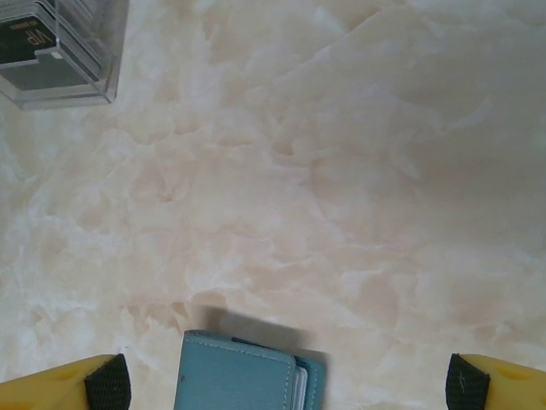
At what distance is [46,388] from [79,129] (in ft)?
0.885

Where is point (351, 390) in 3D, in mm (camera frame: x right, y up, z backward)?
(39, -93, -194)

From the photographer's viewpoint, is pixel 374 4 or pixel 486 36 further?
pixel 374 4

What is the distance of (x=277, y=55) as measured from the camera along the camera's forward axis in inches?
9.41

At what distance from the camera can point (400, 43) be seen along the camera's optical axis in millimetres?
208

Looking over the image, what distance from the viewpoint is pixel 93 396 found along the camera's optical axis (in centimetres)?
7.8

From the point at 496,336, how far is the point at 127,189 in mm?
236

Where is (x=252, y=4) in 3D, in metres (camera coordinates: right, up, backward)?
(-0.013, 0.124, -0.252)

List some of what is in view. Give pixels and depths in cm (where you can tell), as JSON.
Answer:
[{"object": "clear box", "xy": [48, 36]}, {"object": "dark grey card", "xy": [13, 43], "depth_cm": 27.5}]

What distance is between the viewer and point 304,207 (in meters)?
0.219

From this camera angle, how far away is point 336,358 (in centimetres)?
20.0

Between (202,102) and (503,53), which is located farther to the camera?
(202,102)

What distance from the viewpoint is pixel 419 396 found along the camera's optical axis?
18.0 centimetres

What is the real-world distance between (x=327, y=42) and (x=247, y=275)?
0.458 ft

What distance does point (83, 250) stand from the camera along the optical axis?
11.29 inches

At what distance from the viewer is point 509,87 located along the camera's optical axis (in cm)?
18.3

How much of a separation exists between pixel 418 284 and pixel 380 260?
0.84 inches
